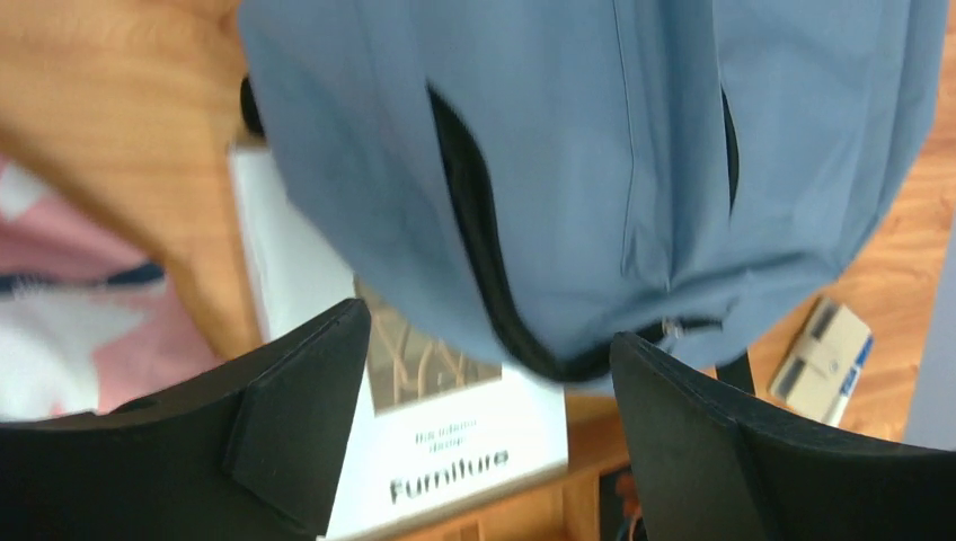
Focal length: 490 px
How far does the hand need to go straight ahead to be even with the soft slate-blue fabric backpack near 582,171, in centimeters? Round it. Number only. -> 12
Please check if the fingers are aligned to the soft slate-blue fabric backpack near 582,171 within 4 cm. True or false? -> false
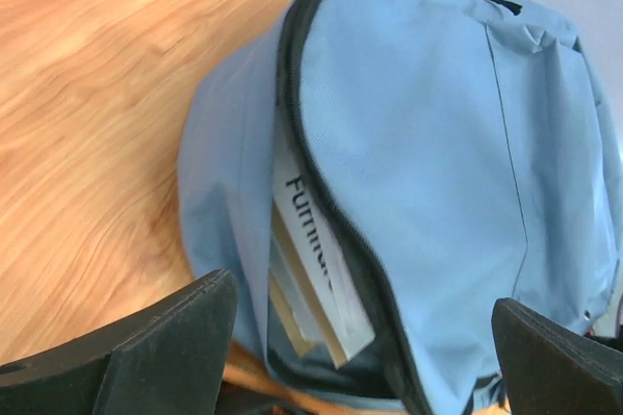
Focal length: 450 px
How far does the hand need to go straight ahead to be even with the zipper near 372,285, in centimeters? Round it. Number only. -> 4
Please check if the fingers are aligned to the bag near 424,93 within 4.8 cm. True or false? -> true
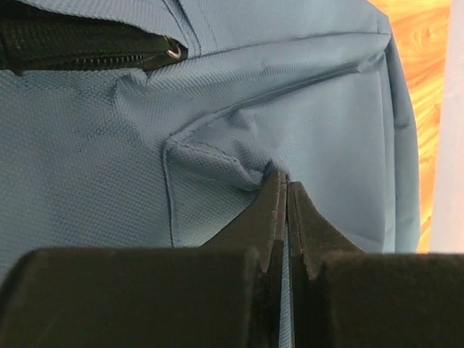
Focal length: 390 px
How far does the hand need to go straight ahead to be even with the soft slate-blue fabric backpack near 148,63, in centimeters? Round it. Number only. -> 3
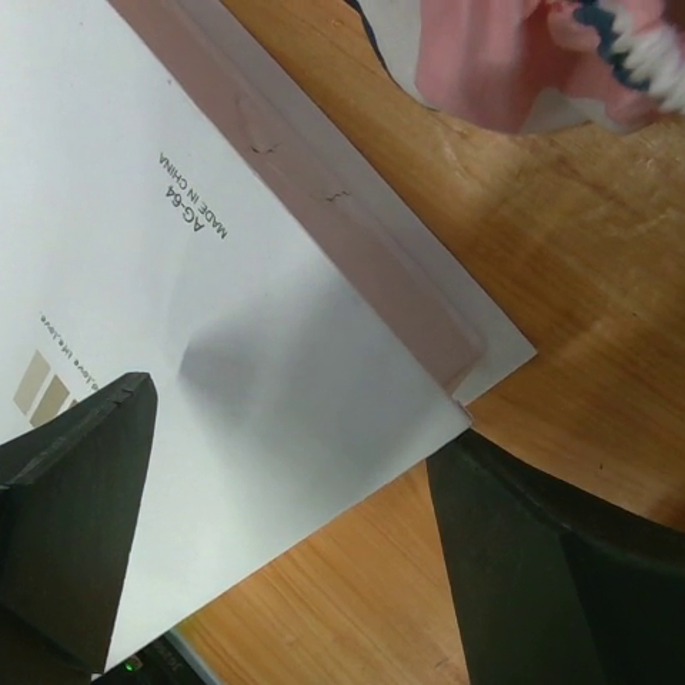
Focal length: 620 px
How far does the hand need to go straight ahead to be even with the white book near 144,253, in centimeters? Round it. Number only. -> 3
